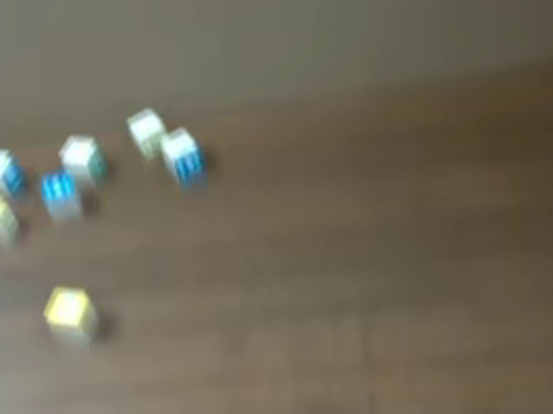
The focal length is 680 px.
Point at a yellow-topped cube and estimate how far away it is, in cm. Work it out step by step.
Pixel: (71, 317)
Edge pixels: (44, 315), (96, 315)
Apparent size = 96 - 44 = 52 px
True size ≈ 4.3 cm
Distance from the camera = focal length * true size / apparent size = 680 * 4.3 / 52 = 56.2 cm
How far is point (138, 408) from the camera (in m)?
0.538
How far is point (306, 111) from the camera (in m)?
0.731
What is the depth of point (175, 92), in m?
0.735
